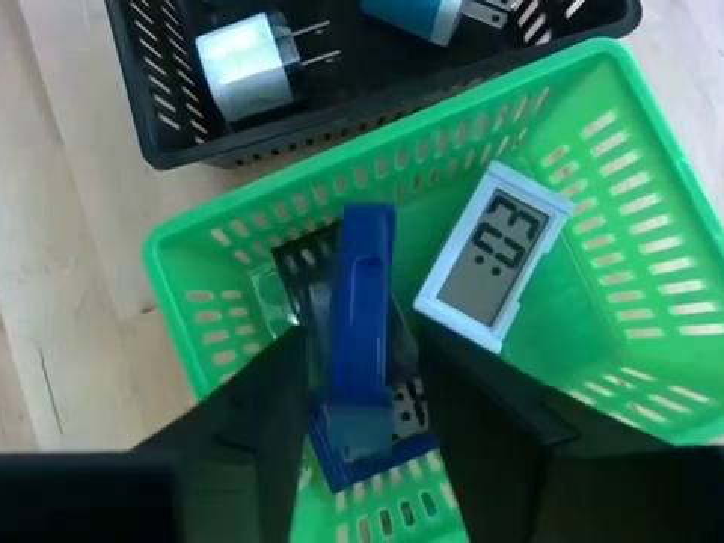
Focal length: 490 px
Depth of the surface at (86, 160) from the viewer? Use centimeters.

about 20cm

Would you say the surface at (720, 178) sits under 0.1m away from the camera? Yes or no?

no

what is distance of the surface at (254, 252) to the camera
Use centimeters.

about 18cm

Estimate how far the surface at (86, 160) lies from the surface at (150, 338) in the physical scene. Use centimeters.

about 8cm

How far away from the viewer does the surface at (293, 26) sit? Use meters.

about 0.20m

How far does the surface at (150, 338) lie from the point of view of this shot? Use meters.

about 0.19m

